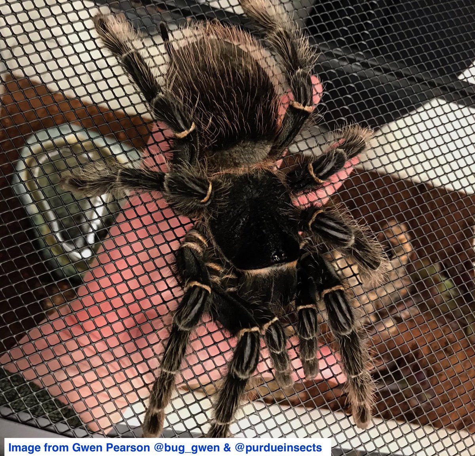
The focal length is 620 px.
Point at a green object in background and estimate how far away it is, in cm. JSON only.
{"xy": [63, 208], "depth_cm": 33.6}
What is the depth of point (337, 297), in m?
0.26
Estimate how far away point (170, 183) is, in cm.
25.0
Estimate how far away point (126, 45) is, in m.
0.26
